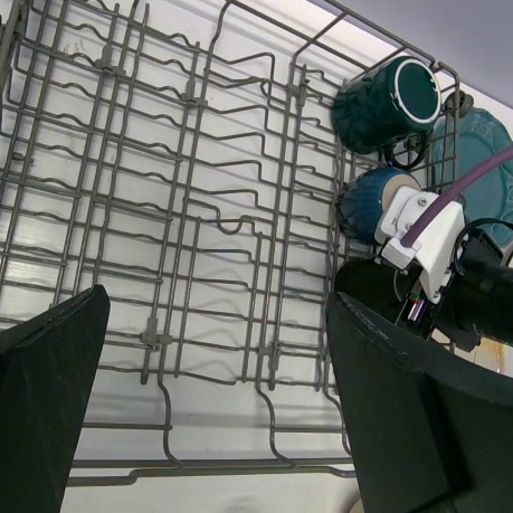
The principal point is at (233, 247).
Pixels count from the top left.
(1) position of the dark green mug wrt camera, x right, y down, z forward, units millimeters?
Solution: (160, -145, 445)
